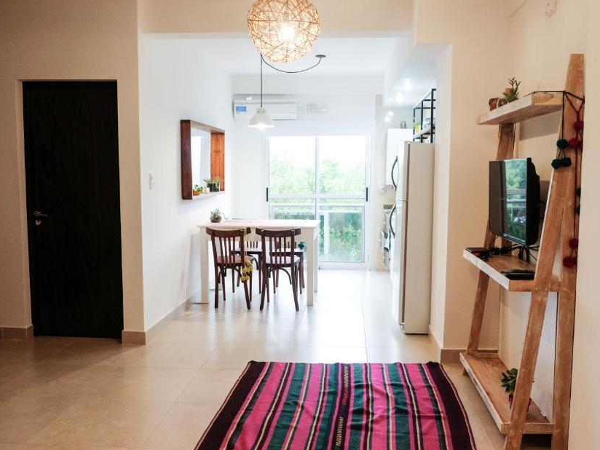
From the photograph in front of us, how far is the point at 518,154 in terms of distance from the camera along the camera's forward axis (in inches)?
127

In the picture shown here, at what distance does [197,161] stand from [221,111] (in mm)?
1364

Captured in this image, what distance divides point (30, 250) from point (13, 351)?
80cm

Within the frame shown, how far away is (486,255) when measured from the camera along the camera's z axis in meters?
3.03

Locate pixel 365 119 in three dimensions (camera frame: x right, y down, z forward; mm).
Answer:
(931, -1511, 7328)

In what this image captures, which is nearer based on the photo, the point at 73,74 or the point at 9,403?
the point at 9,403

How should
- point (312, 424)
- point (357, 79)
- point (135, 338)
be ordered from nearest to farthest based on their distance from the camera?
point (312, 424) → point (135, 338) → point (357, 79)

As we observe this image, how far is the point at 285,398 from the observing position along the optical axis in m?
3.09

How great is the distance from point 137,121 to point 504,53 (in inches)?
106

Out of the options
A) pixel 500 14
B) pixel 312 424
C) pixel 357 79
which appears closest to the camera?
pixel 312 424

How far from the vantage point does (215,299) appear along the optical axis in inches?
210

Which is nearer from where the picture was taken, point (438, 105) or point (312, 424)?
point (312, 424)

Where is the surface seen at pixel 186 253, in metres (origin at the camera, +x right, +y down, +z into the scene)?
(-1.14, 0.29, 5.25)

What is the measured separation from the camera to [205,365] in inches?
145

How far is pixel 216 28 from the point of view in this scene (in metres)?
3.97

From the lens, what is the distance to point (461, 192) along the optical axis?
353cm

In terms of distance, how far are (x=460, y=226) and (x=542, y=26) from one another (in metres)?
1.35

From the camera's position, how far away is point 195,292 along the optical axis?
560cm

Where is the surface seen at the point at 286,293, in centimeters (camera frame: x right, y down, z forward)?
(-15, 78, 594)

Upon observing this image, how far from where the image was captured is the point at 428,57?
3922 millimetres

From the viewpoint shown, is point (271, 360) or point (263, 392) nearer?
point (263, 392)

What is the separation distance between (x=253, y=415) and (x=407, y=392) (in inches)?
37.6

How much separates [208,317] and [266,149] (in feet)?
11.2
